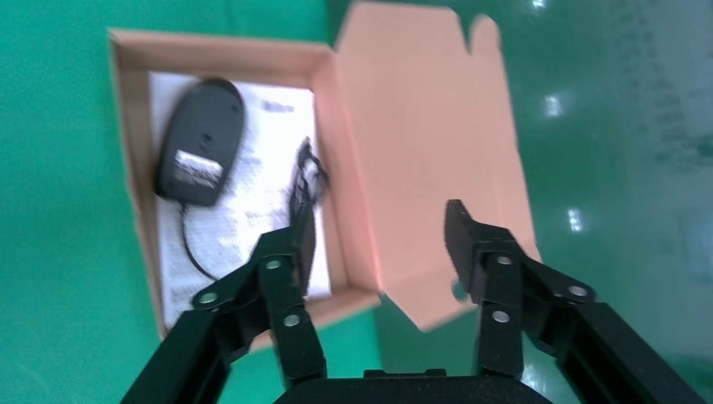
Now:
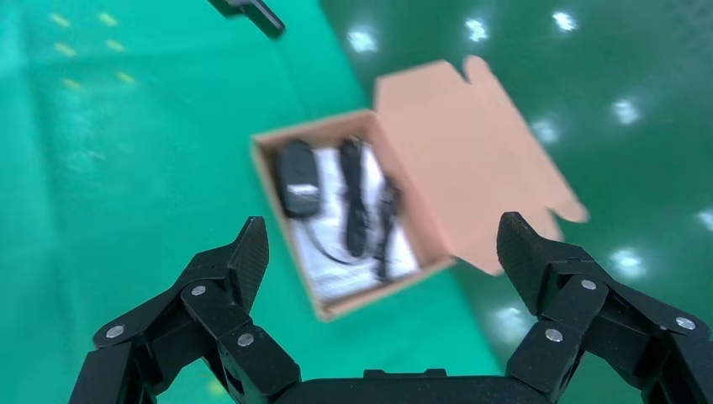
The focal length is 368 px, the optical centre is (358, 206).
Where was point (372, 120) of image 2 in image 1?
[326, 61]
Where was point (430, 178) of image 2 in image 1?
[382, 177]
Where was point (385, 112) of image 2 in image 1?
[347, 54]
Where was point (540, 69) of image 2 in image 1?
[549, 64]
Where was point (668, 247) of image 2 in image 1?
hidden
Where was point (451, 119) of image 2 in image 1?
[432, 97]
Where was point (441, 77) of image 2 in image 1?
[440, 31]
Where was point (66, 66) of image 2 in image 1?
out of view
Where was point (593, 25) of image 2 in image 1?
[621, 31]
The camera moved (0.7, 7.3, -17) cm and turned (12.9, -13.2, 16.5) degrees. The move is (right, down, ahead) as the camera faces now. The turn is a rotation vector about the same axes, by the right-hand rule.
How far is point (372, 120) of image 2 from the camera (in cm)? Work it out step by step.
In image 1: (326, 61)
Lens distortion: small
With the camera's turn undone = (326, 61) rotated by (-12.9, 13.2, -16.5) degrees = (384, 152)
Shift in y = 152 − 120 = 32 px
Pixels from centre = 152 − 206 = -54 px
Depth = (focal length × move down − pixels from centre × move ahead) / shift = (368 × 7.3 − (-54) × (-17)) / 32 = (2686.4 − 918) / 32 = 1768.4 / 32 = 55.3 cm
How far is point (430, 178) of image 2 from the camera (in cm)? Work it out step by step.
In image 1: (382, 177)
Lens distortion: small
With the camera's turn undone = (382, 177) rotated by (-12.9, 13.2, -16.5) degrees = (472, 241)
Shift in y = 241 − 178 = 63 px
Pixels from centre = 241 − 206 = 35 px
Depth = (focal length × move down − pixels from centre × move ahead) / shift = (368 × 7.3 − 35 × (-17)) / 63 = (2686.4 − (-595)) / 63 = 3281.4 / 63 = 52.1 cm
